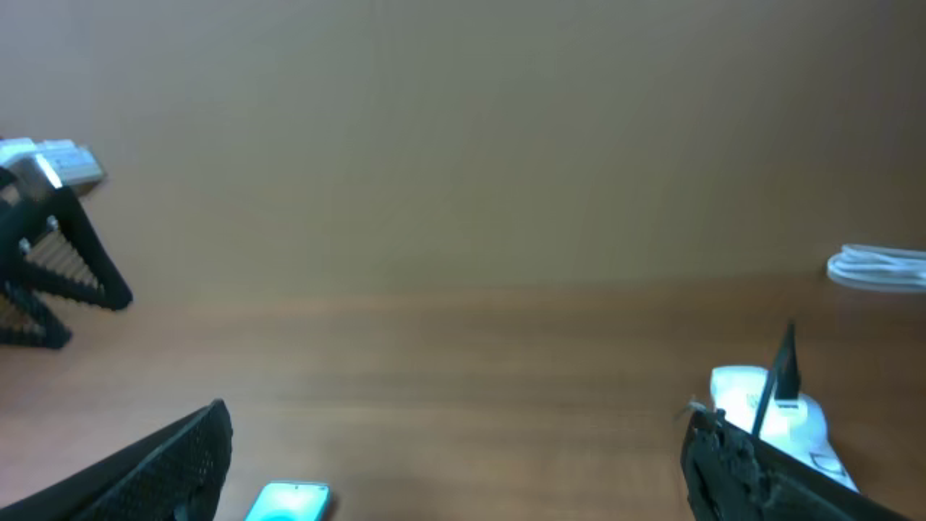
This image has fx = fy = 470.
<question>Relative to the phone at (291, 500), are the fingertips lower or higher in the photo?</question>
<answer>Higher.</answer>
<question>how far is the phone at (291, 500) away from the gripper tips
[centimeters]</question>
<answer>About 38.1 cm.</answer>
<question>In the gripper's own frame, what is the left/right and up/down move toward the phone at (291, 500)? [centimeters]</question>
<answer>14.6 cm to the left, 28.5 cm down.</answer>
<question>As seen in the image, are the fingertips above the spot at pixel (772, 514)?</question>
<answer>Yes.</answer>
